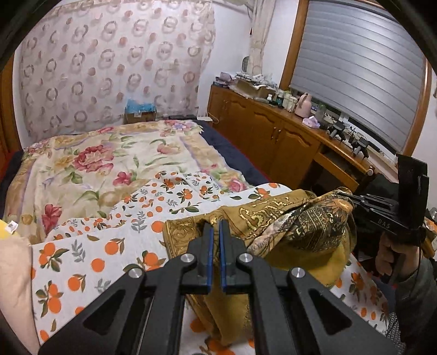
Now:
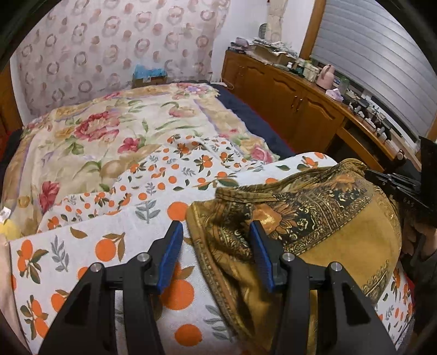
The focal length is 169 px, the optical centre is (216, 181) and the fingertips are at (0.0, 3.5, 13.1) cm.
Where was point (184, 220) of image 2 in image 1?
[161, 231]
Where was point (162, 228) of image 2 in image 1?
[147, 236]
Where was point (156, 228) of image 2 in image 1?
[144, 235]
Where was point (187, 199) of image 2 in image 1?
[164, 219]
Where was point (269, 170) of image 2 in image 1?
[224, 200]
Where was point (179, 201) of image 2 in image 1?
[159, 220]
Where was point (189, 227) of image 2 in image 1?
[164, 235]
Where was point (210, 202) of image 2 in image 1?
[177, 221]
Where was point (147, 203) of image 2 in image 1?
[139, 221]
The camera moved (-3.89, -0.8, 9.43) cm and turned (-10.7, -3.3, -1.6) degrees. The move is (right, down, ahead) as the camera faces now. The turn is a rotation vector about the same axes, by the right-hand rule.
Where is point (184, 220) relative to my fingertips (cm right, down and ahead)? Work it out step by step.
Match in image 1: (161, 231)
Lens distortion: too large to triangulate
Estimated depth ~ 14.9 cm
Right of the camera ~ -2.9 cm
Down from the camera ~ 3.6 cm
From the fingertips = (right, down, depth) - fingertips = (-2.9, 3.6, 14.9) - (0.0, 3.5, 13.1) = (-2.9, 0.1, 1.8) cm
Between the fingers? no
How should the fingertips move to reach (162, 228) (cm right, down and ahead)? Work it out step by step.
Match in image 1: (147, 236)
Lens distortion: too large to triangulate
Estimated depth ~ 14.0 cm
Right of the camera ~ -4.8 cm
Down from the camera ~ 4.2 cm
From the fingertips = (right, down, depth) - fingertips = (-4.8, 4.2, 14.0) - (0.0, 3.5, 13.1) = (-4.8, 0.7, 0.9) cm
Between the fingers? maybe
